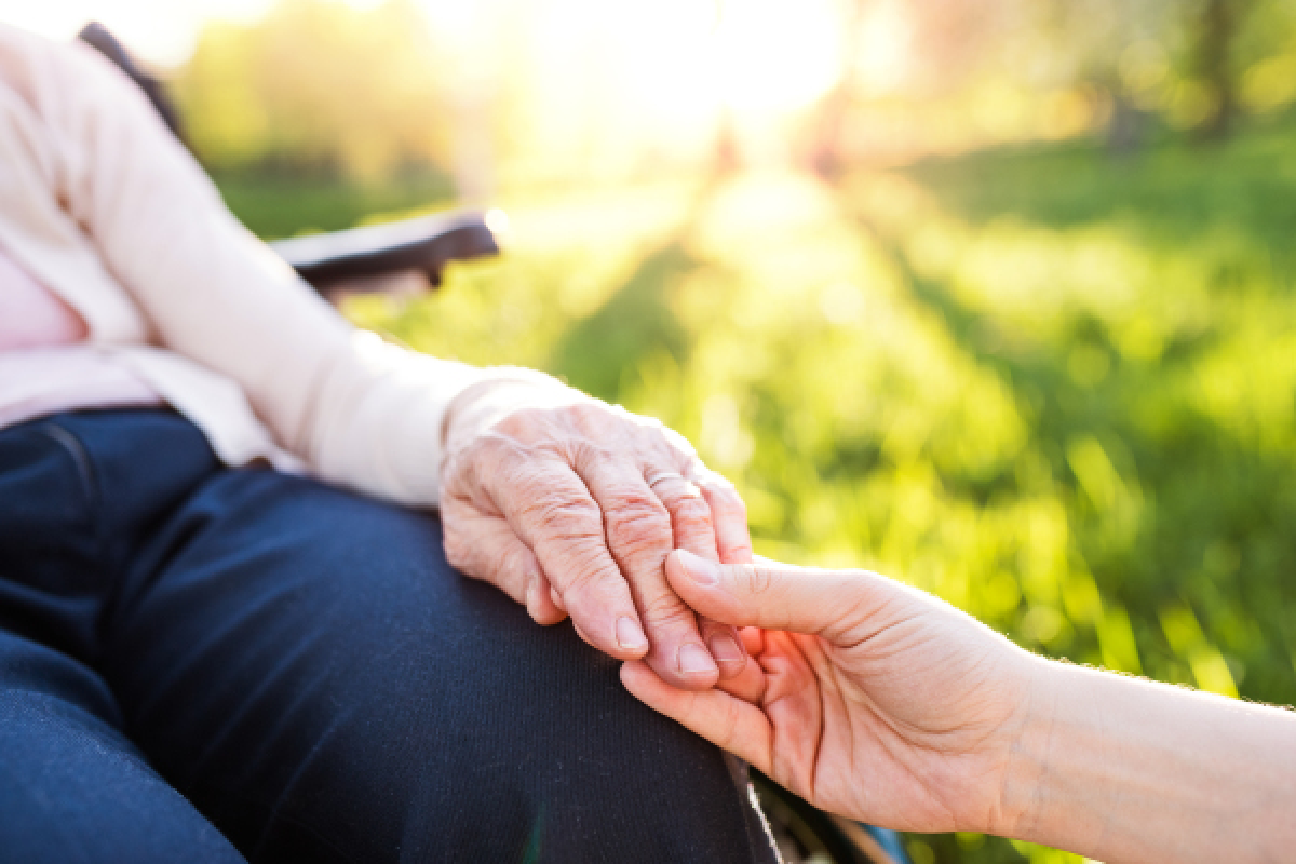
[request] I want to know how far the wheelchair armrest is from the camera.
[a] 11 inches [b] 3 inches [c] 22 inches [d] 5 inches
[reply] [c] 22 inches
